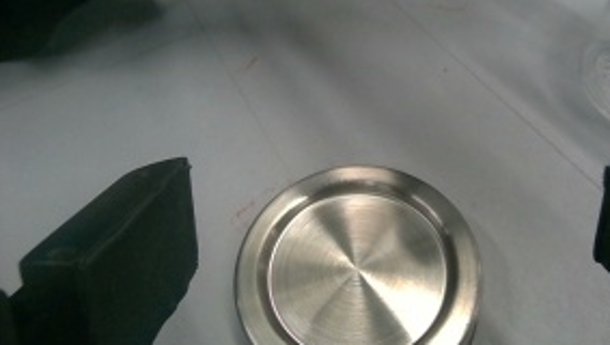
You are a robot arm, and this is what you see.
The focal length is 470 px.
The lid at column 358, row 281 is how far from the camera? Answer in a sentence.
The lid at column 358, row 281 lies at roughly 134 millimetres from the camera.
Range to the surface at column 29, row 221? Answer in a sentence.
From the viewpoint of this photo, the surface at column 29, row 221 is 189 millimetres away.
distance from camera to the surface at column 274, row 229? Answer in a sentence.
The surface at column 274, row 229 lies at roughly 147 millimetres from the camera.
What's the z-distance of the surface at column 14, row 231 from the camera? Answer in a sentence.
From the lens, the surface at column 14, row 231 is about 188 millimetres away.
The surface at column 464, row 95 nearer to the lens than the surface at column 201, row 270?
No.
